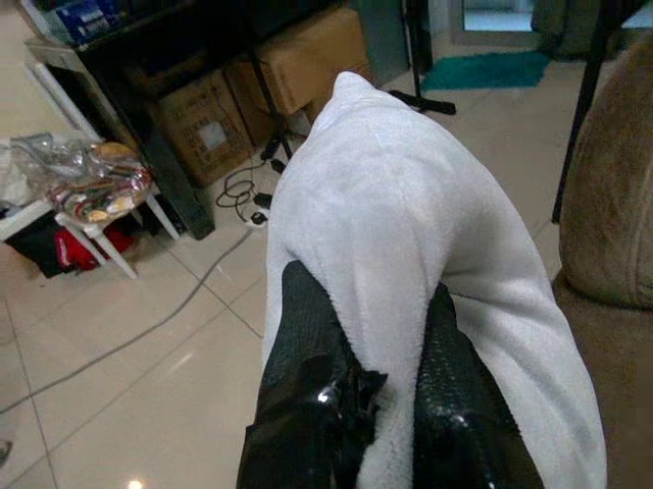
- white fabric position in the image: (409, 214)
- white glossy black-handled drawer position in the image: not in the image
